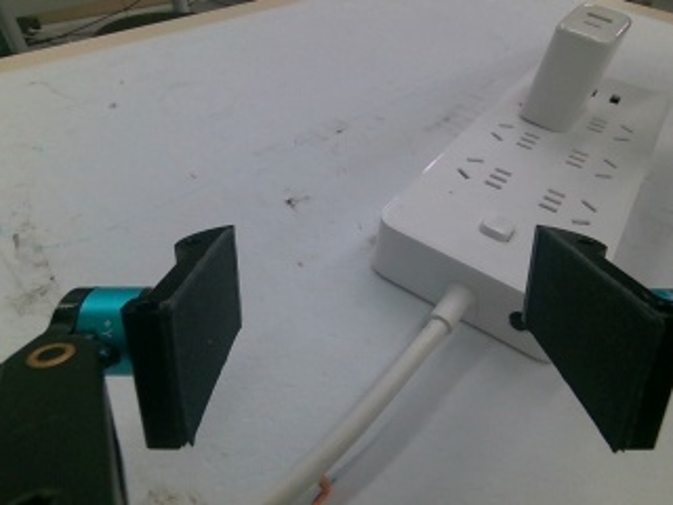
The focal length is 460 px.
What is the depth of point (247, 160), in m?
0.26
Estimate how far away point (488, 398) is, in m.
0.16
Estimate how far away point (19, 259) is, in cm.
19.9
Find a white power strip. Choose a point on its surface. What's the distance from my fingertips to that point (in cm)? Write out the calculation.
Where the fingertips would meet: pixel (382, 282), depth ≈ 11.4 cm
White power strip: pixel (520, 175), depth ≈ 21.3 cm
Ahead = object depth - fingertip depth = 21.3 - 11.4 = 9.9 cm
Right of the fingertips ≈ 7.3 cm
Down from the fingertips ≈ -4.3 cm
Distance = √(ahead² + right² + down²) = √(9.9² + 7.3² + (-4.3)²) = 13.0 cm
